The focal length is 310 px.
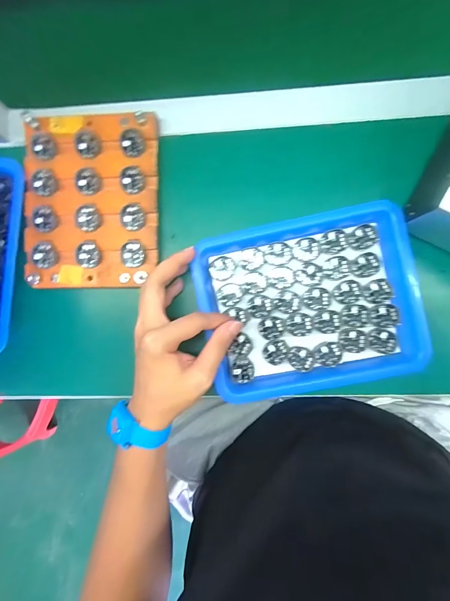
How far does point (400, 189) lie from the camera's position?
33.2 centimetres

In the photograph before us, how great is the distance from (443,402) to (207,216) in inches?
15.97

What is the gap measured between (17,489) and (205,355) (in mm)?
1631

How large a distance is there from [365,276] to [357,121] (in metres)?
0.176

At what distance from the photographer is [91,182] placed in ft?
1.092

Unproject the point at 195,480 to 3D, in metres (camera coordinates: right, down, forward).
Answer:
(-0.040, 0.249, 0.425)

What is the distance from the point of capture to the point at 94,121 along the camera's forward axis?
13.18 inches

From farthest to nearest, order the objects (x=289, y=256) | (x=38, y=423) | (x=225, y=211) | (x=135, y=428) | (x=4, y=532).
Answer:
1. (x=4, y=532)
2. (x=38, y=423)
3. (x=225, y=211)
4. (x=289, y=256)
5. (x=135, y=428)

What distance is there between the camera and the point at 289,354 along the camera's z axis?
1.068 feet

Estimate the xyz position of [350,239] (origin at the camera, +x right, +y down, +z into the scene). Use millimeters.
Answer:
(131, -64, 319)

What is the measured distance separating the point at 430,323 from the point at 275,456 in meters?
0.246

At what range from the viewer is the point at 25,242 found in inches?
13.35

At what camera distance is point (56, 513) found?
5.022 feet

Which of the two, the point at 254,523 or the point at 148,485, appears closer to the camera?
the point at 254,523

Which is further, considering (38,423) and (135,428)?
(38,423)

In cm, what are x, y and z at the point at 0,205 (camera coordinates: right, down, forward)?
(-25.2, -10.7, 34.3)

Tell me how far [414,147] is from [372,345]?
0.217 metres

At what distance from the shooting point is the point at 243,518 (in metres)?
0.265

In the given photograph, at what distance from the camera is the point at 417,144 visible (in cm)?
32.7

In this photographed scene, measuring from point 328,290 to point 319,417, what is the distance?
16.7 cm

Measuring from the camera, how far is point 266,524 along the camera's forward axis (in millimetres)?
250

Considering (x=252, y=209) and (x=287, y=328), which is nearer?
(x=287, y=328)

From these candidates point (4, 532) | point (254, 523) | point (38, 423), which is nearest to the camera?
point (254, 523)
